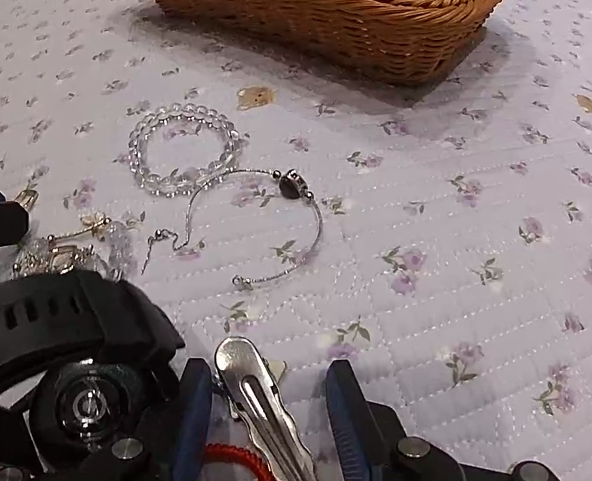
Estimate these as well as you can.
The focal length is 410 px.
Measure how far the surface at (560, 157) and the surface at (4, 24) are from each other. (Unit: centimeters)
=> 52.6
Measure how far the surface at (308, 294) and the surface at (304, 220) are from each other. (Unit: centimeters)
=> 3.4
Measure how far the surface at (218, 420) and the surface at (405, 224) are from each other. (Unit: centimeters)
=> 10.0
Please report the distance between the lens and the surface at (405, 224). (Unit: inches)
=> 6.2
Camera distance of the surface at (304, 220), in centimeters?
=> 16.1
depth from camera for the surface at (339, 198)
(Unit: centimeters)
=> 16.7
